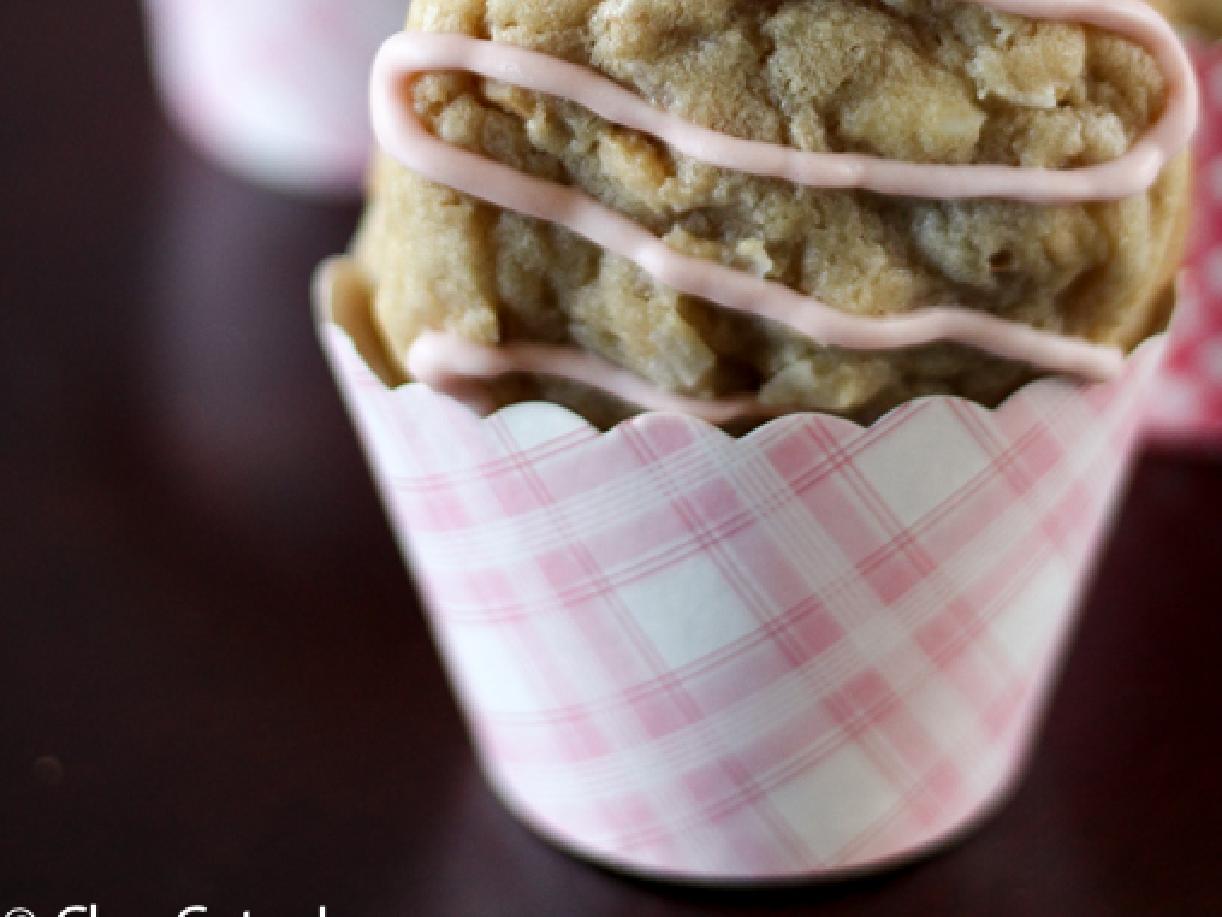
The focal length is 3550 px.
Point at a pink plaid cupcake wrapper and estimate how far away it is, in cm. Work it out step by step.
Pixel: (751, 607)
Opposite edges: (426, 600), (1069, 622)
Size in pixels = √((1069 - 426)² + (622 - 600)²) = 643 px
Actual size ≈ 4.9 cm
Depth = focal length × actual size / size in pixels = 3550 × 4.9 / 643 = 27.1 cm
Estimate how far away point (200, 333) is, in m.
0.367
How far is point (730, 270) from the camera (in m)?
0.257
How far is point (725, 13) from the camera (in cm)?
25.5
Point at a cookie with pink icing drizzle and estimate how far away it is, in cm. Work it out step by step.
Pixel: (775, 133)
Opposite edges: (386, 148), (1194, 111)
Size in pixels = √((1194 - 386)² + (148 - 111)²) = 809 px
Actual size ≈ 5.9 cm
Depth = focal length × actual size / size in pixels = 3550 × 5.9 / 809 = 25.9 cm
